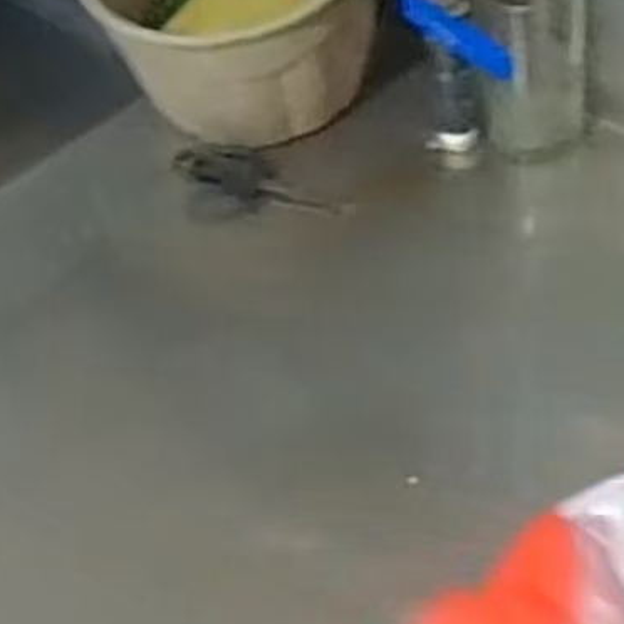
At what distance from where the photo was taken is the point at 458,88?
0.770 meters

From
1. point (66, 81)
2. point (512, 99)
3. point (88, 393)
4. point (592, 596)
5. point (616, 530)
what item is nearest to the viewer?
point (592, 596)

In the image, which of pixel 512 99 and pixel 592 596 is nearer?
pixel 592 596

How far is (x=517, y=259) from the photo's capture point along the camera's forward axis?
2.801ft

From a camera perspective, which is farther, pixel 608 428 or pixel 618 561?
pixel 608 428

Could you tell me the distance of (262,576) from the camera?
0.911 meters

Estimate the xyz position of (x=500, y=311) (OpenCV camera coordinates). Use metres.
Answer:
(0.129, -0.001, 0.891)

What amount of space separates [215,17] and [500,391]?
32.3cm

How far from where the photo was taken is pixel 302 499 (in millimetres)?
938

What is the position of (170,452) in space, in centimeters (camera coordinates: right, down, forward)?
(-9.3, 9.3, 89.3)

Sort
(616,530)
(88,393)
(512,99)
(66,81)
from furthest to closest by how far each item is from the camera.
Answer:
1. (66,81)
2. (88,393)
3. (512,99)
4. (616,530)

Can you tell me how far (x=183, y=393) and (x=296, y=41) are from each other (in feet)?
0.876

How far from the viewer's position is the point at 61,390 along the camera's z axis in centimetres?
84.7

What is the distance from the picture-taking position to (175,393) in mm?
897

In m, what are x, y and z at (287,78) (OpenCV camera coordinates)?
(-0.014, -0.135, 0.761)

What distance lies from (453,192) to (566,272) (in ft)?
0.296

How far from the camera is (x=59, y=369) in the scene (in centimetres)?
84.7

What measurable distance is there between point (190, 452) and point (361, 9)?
0.321m

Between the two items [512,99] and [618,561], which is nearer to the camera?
[618,561]

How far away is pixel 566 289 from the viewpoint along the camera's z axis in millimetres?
846

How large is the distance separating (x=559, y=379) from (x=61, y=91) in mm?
779

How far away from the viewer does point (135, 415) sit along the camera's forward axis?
0.883 metres

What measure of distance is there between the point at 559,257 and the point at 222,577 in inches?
12.20
